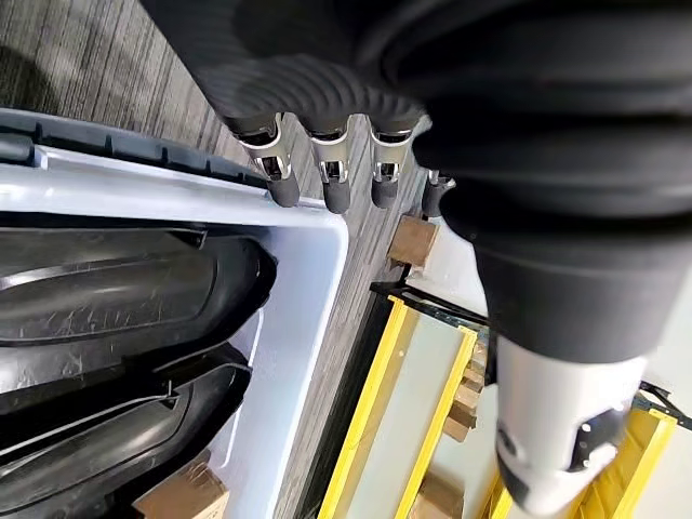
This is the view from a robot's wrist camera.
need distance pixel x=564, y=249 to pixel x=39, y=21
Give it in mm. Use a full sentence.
Measured in 3D, the distance from pixel x=564, y=249 to pixel x=39, y=21 is 613 mm.
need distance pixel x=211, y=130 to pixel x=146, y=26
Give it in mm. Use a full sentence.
Measured in 3D, the distance from pixel x=211, y=130 to pixel x=146, y=26 is 170 mm.
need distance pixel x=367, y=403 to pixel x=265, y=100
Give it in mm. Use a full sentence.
Measured in 3D, the distance from pixel x=367, y=403 to pixel x=265, y=100 is 1296 mm.
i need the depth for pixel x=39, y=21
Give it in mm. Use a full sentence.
Pixel x=39, y=21 is at a depth of 394 mm.
